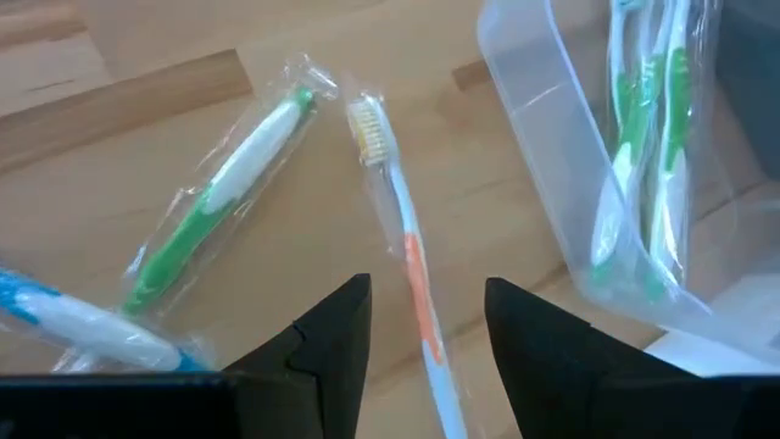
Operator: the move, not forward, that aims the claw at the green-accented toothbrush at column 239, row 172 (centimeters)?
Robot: left 7.6 centimetres; up 1.8 centimetres
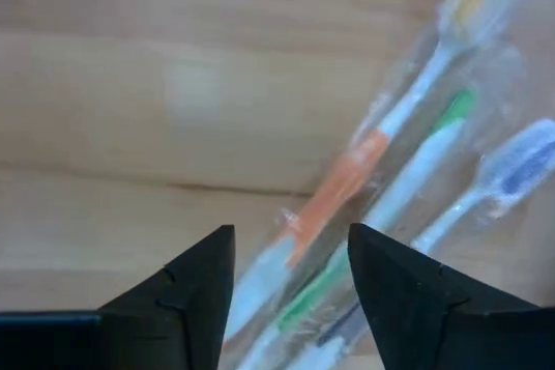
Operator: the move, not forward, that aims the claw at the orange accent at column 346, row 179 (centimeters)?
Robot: right 2.1 centimetres; up 1.1 centimetres
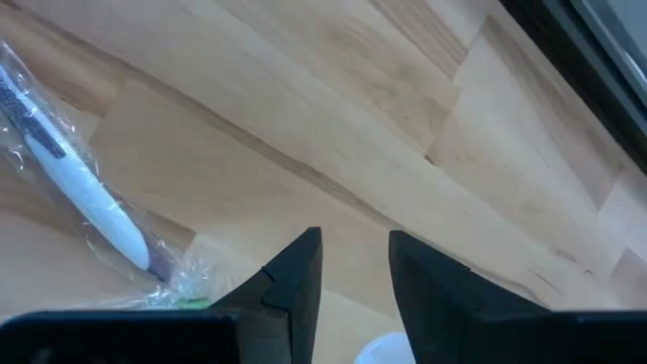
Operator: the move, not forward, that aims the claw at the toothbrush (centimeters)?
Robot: left 10.2 centimetres; up 2.0 centimetres
